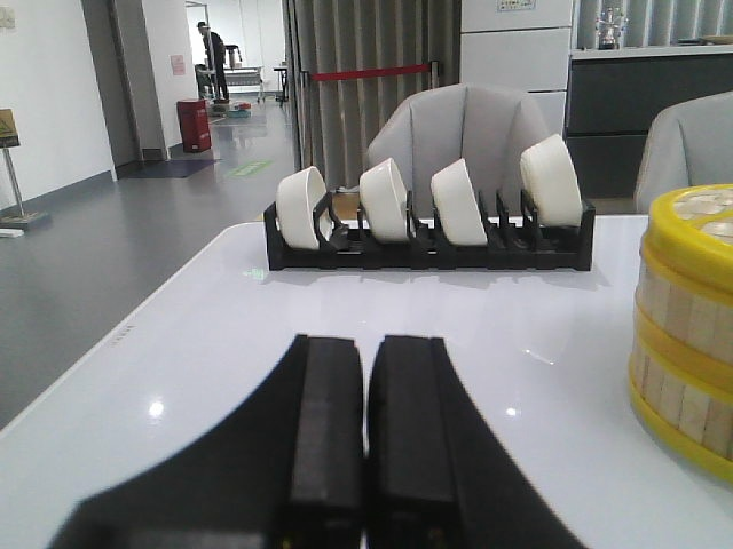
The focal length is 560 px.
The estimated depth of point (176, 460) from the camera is 0.080 m.
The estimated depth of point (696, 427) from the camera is 0.362 m.
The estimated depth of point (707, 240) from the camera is 0.346 m.
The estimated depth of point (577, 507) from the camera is 0.342 m.
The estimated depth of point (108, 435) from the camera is 0.427 m.
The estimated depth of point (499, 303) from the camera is 0.611 m.
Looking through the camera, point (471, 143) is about 1.534 m away.
